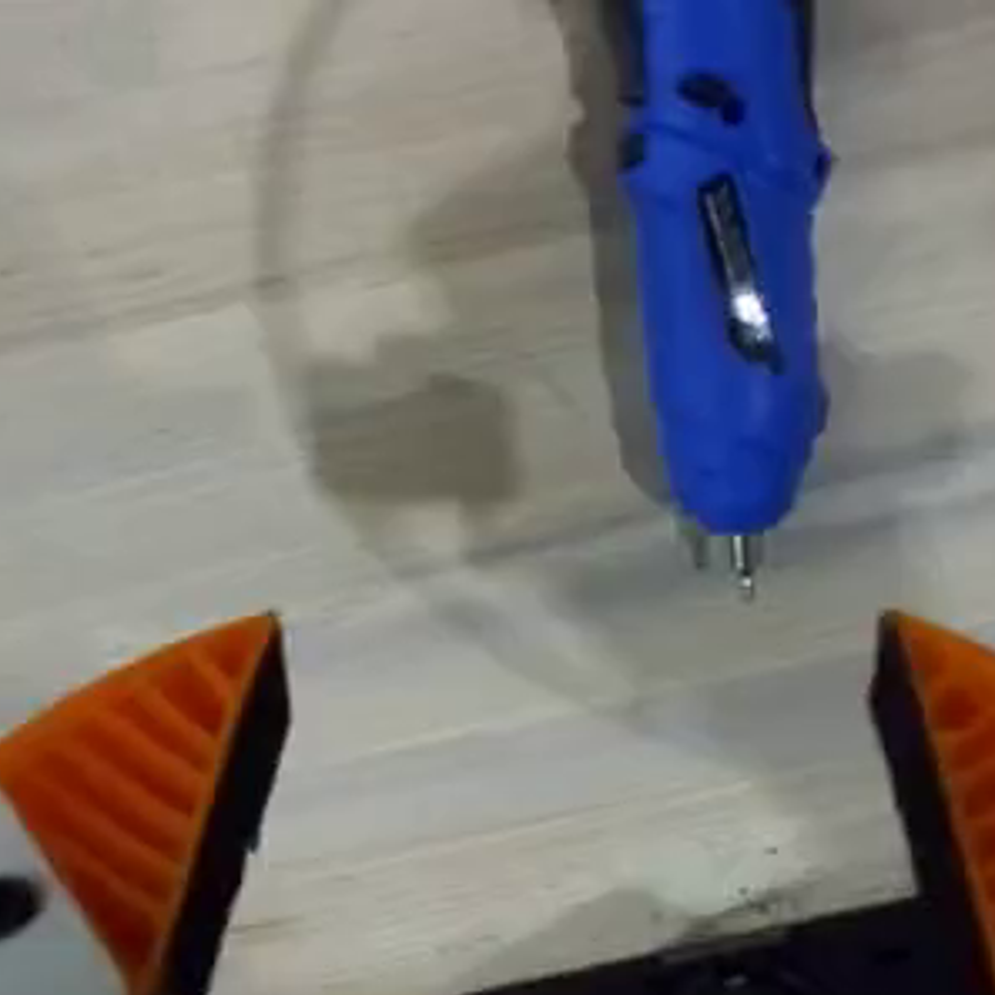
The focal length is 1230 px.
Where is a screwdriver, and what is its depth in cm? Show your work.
Location: (725, 162)
Endpoints: (642, 302), (812, 288)
Apparent size = √((812 - 642)² + (302 - 288)²) = 171 px
Real size ≈ 4.4 cm
Distance = focal length · real size / apparent size = 1230 · 4.4 / 171 = 31.6 cm
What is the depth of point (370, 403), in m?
0.356
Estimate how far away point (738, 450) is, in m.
0.323
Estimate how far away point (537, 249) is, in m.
0.345
